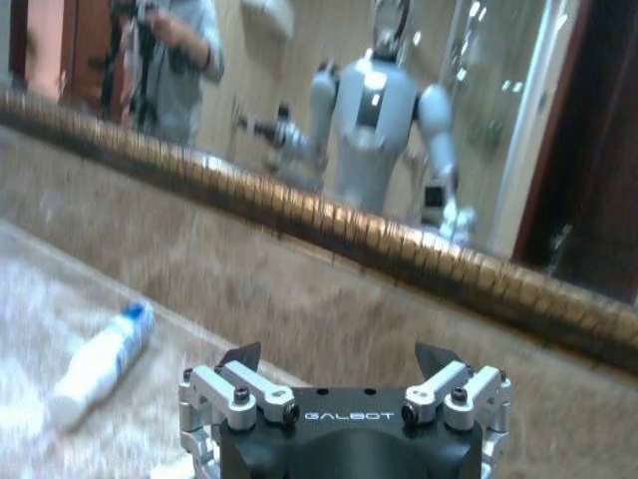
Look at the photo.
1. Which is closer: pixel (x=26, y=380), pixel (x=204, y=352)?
Pixel (x=26, y=380).
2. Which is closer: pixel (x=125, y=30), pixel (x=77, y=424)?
Pixel (x=77, y=424).
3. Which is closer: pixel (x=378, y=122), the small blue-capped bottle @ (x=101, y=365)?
The small blue-capped bottle @ (x=101, y=365).
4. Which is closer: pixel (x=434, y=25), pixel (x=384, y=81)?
Pixel (x=384, y=81).
